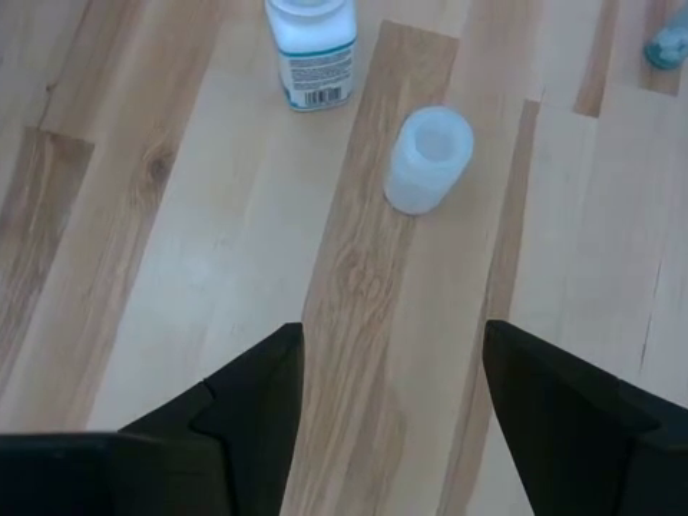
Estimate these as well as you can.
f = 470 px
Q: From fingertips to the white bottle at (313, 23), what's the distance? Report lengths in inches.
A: 5.7 inches
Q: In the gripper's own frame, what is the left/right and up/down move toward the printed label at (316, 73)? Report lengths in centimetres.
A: 2.7 centimetres left, 6.5 centimetres up
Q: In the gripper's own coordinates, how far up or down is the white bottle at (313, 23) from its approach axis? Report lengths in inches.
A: 3.3 inches up
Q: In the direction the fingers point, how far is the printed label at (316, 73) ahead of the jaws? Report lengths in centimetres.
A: 14.3 centimetres
